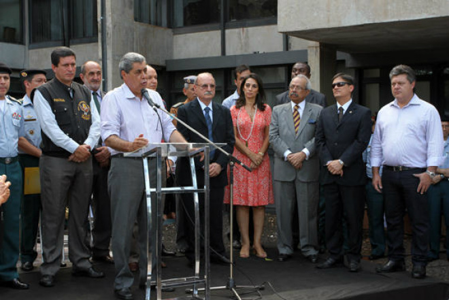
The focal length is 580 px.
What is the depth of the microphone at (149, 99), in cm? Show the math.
Edges: (142, 88), (158, 108)
True span parallel to the image plane ≈ 20.0 cm
Span in pixels = √((158 - 142)² + (108 - 88)²) = 26 px
Depth = focal length · true span / span in pixels = 580 · 20.0 / 26 = 446.2 cm
